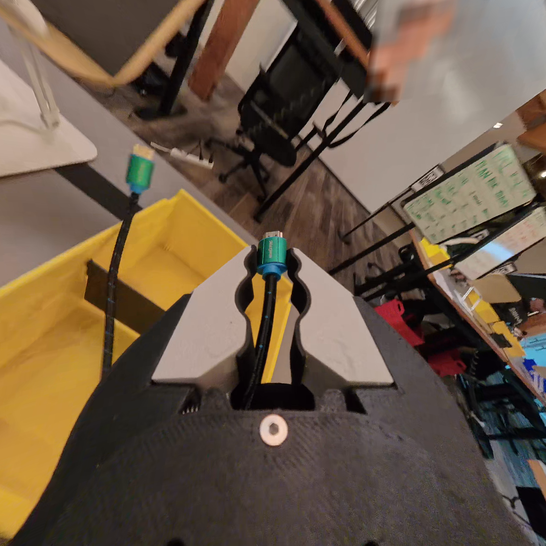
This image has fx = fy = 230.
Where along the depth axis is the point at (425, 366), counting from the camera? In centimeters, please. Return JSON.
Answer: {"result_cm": 6.7}
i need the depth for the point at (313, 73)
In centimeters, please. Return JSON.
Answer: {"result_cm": 168.8}
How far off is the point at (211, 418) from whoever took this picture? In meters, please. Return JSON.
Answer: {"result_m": 0.051}
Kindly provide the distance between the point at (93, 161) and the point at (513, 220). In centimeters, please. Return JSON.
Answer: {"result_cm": 124.9}
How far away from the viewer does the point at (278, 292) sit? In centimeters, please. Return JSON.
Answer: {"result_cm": 35.5}
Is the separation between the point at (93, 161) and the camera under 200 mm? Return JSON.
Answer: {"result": false}
